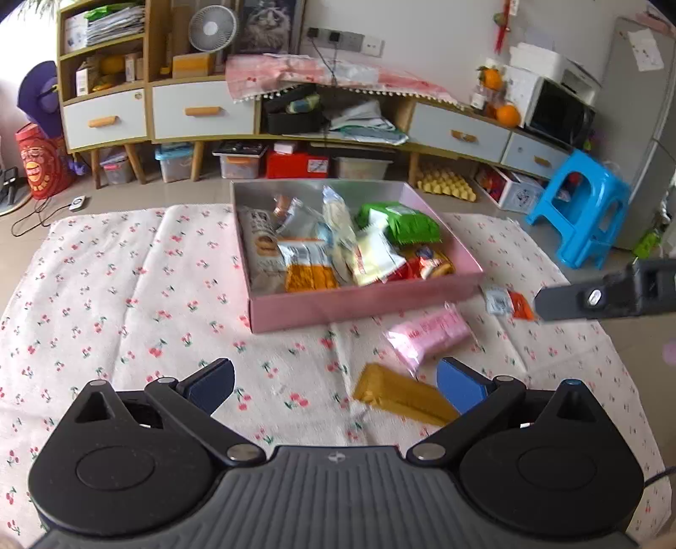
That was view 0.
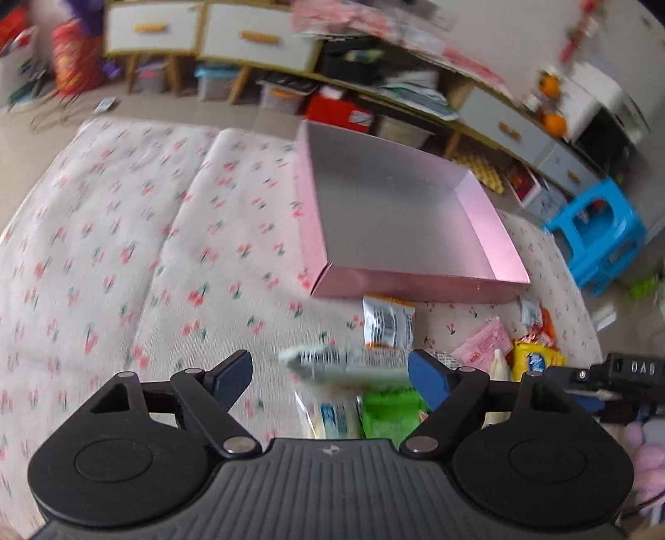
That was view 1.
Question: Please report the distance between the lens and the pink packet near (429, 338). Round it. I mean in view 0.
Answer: 10 inches

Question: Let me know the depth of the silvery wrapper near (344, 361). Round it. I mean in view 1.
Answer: 7 inches

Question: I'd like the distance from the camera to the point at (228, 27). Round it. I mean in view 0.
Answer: 29 inches

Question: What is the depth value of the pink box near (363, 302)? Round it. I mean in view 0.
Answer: 11 inches

